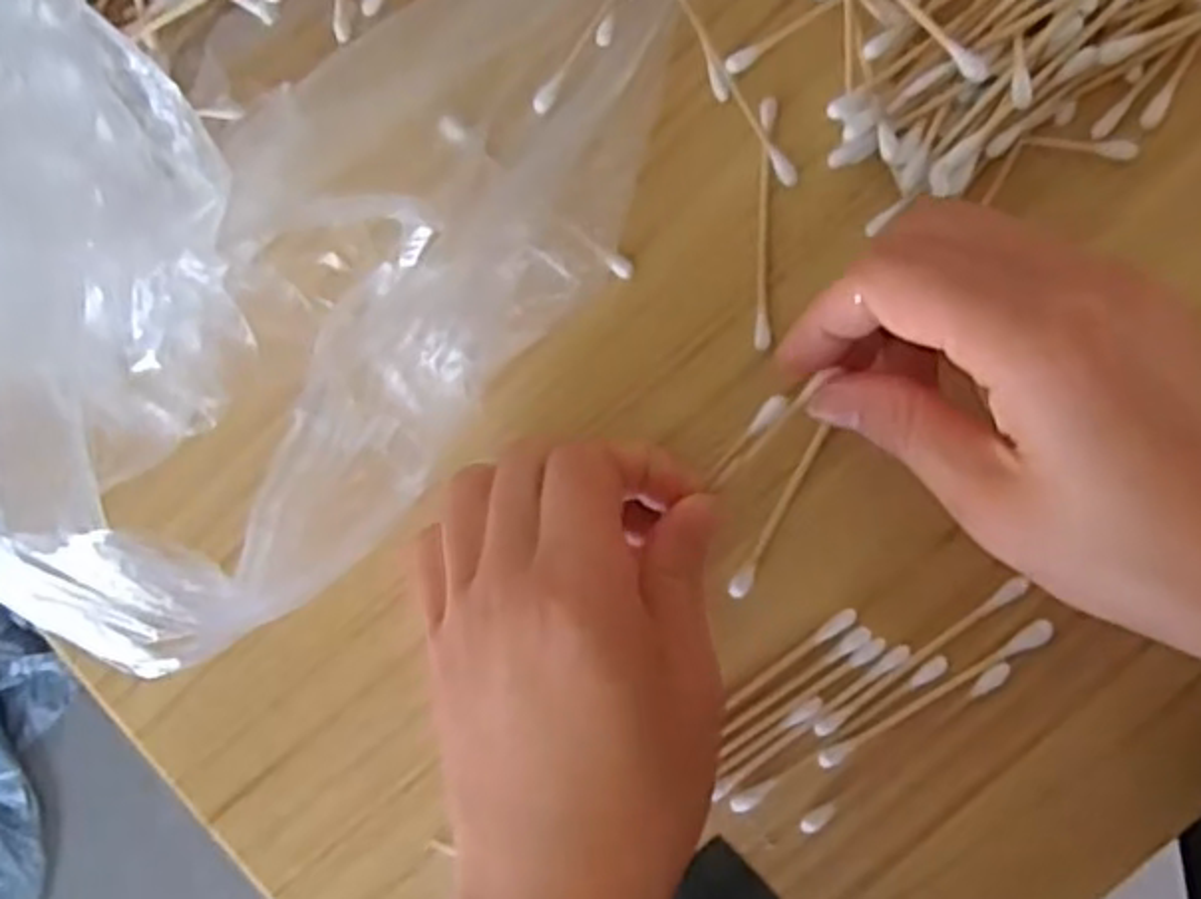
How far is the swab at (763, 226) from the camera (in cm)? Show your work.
Opposite edges: (768, 95), (763, 352)
Physical span ≈ 7.3 cm
Apparent span = √((768 - 763)² + (352 - 95)²) = 257 px
Focal length ≈ 1120 px
Depth = focal length × physical span / apparent span = 1120 × 7.3 / 257 = 31.8 cm
